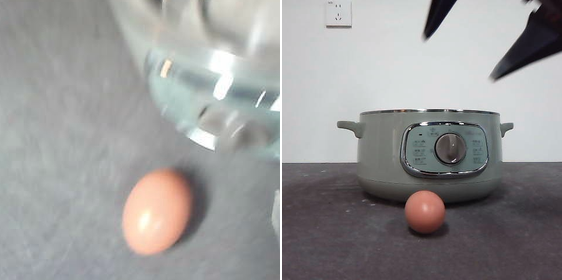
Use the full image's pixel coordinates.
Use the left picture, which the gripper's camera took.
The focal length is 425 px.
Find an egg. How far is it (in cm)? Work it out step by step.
Location: (158, 212)
Edge pixels: (158, 169), (158, 253)
Apparent size = 253 − 169 = 84 px
Actual size ≈ 5.4 cm
Depth = focal length × actual size / apparent size = 425 × 5.4 / 84 = 27.3 cm
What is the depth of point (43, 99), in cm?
37.3
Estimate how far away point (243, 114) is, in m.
0.215
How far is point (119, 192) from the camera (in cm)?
32.3
